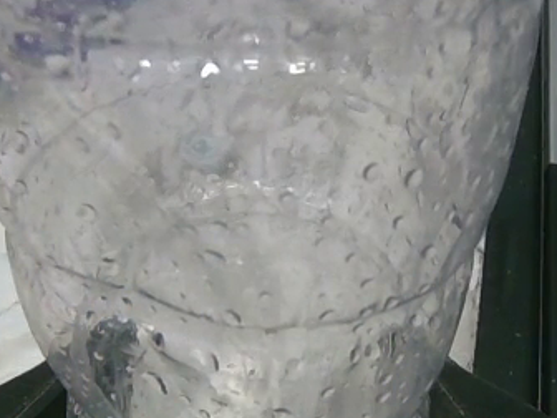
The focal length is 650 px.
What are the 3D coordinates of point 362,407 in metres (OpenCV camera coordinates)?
(0.008, 0.020, 0.063)

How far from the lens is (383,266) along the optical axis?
2.40 inches

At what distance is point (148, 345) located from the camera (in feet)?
0.192

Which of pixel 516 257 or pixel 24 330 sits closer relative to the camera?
pixel 24 330

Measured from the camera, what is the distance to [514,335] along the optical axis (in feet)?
1.095

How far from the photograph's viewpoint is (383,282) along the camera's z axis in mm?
61

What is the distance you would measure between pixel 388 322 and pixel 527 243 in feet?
1.119

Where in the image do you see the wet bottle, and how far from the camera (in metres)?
[249, 262], 0.057 metres

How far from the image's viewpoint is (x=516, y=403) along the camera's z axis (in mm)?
93

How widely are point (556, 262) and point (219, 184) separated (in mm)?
346

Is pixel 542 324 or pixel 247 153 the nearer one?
pixel 247 153

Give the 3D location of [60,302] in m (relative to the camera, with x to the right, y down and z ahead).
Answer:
(-0.021, 0.009, 0.062)

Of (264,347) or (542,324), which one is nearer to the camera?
(264,347)

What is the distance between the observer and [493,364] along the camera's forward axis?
0.320 meters

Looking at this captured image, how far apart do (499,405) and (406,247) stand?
0.044m

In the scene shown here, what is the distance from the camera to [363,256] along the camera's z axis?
60 millimetres

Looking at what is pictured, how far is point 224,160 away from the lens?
0.193 ft
